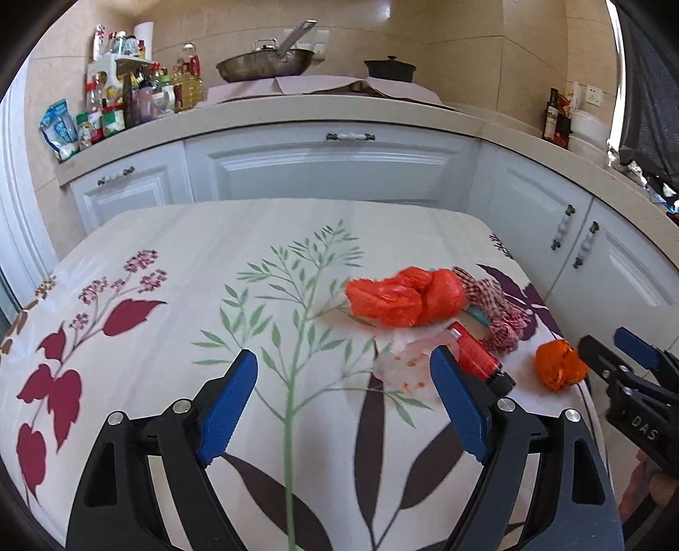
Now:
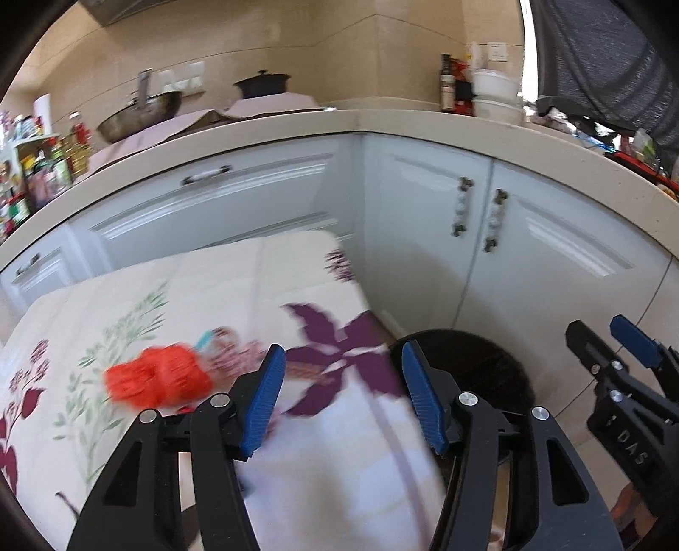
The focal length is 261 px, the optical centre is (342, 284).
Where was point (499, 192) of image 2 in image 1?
[594, 223]
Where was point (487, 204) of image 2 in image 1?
[582, 230]
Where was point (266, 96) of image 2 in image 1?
[397, 82]
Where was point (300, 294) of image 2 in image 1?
[485, 259]
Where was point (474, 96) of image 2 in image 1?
[571, 133]
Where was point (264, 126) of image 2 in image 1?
[408, 110]
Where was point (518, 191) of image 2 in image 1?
[607, 227]
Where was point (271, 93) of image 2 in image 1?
[400, 80]
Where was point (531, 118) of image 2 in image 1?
[613, 164]
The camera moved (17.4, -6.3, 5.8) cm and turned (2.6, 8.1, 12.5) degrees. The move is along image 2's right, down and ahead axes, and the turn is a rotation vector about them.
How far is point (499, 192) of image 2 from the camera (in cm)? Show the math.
Match in image 1: (594, 223)
Lens distortion: too large to triangulate
Depth by eye ≈ 34.6 cm
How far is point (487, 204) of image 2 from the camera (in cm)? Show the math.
Match in image 1: (582, 230)
Lens distortion: too large to triangulate
Depth by eye ≈ 39.5 cm
